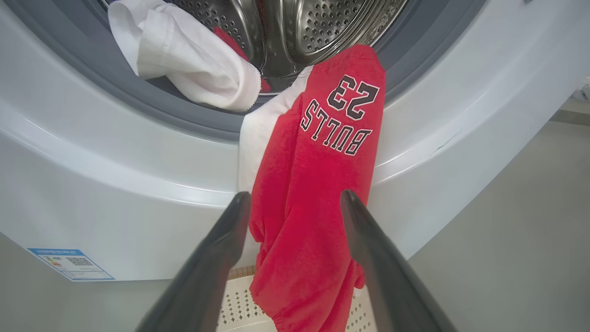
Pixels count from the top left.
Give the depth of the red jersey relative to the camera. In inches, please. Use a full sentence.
The distance between the camera and the red jersey comes out to 8.2 in.
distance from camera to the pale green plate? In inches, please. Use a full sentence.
I'd need a view that shows the pale green plate, and this one doesn't.
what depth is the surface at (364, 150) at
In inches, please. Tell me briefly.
The surface at (364, 150) is at a depth of 7.6 in.
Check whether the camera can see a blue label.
Yes.
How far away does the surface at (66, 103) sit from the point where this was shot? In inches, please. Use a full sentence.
The distance between the camera and the surface at (66, 103) comes out to 6.8 in.
